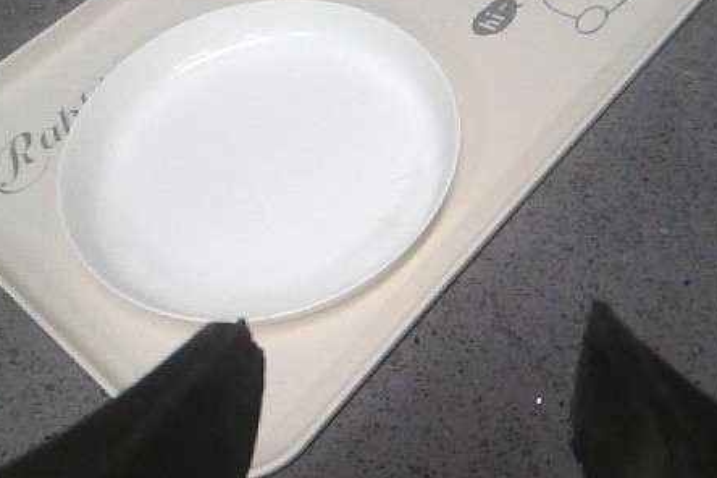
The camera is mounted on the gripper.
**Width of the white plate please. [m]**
About 0.182 m across.

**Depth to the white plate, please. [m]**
0.380 m, roughly.

